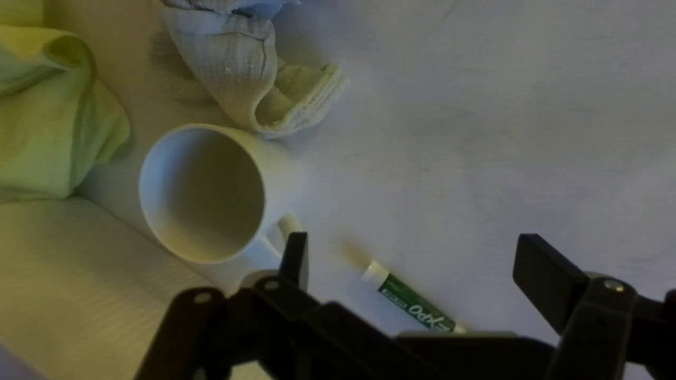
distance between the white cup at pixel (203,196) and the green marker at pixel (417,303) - 0.177 m
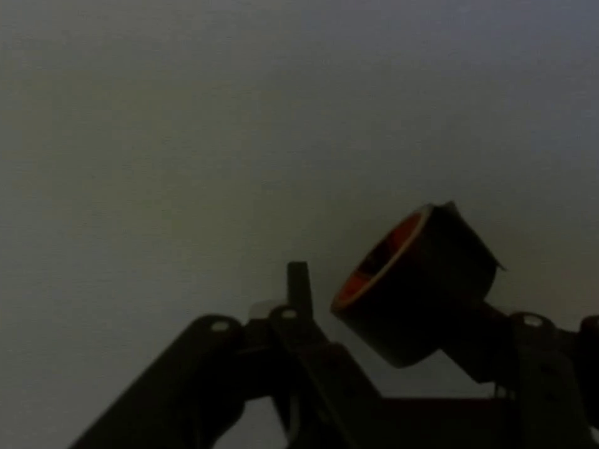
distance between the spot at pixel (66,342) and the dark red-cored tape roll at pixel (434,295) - 0.172 m
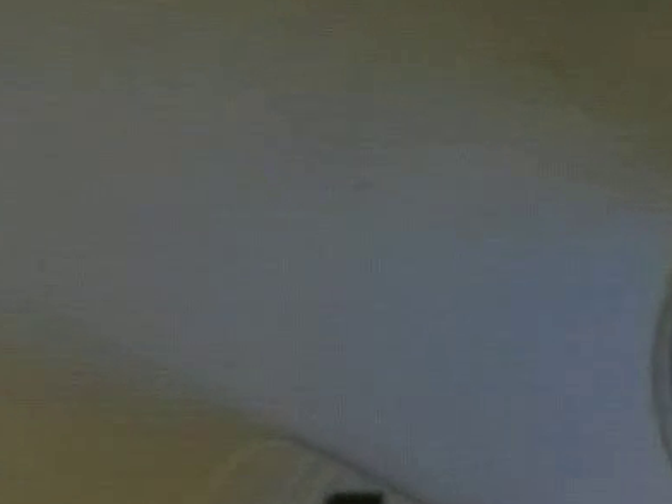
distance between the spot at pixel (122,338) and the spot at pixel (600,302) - 0.121 m
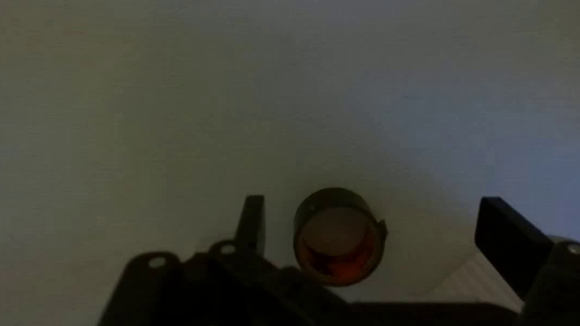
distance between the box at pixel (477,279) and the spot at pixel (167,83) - 0.211 m
